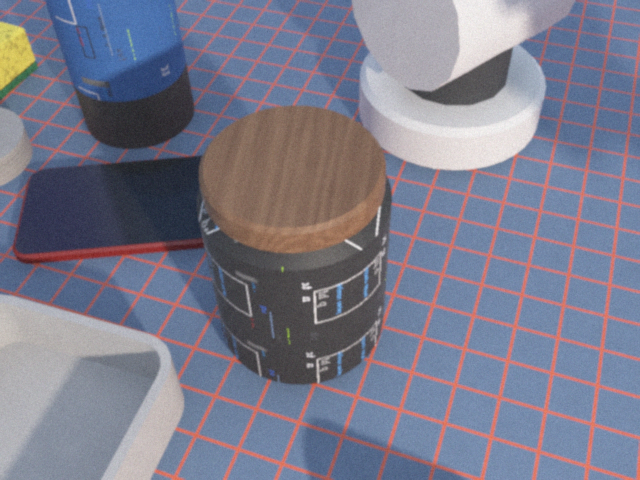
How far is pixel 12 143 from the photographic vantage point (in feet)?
1.560

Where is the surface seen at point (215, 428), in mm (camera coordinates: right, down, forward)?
(-51, 92, 362)

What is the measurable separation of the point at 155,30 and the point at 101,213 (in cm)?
11.5

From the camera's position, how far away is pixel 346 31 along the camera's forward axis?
585 millimetres

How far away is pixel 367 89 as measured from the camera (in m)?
0.482

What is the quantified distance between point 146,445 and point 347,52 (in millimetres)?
347

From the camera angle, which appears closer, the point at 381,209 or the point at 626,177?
the point at 381,209

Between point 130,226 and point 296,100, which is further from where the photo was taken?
point 296,100

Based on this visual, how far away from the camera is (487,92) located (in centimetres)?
46.4

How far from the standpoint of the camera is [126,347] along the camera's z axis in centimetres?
36.0

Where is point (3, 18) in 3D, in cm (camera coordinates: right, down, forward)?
(-26.0, -18.2, 60.8)

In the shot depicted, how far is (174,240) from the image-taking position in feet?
1.417

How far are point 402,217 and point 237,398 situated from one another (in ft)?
0.502

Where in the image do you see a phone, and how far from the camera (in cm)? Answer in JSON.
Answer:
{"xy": [109, 210], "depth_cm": 44.9}

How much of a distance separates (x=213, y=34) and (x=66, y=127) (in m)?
0.144

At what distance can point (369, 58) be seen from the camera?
50.1cm

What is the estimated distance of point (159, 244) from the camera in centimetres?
43.1

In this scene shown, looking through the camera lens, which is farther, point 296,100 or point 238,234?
point 296,100
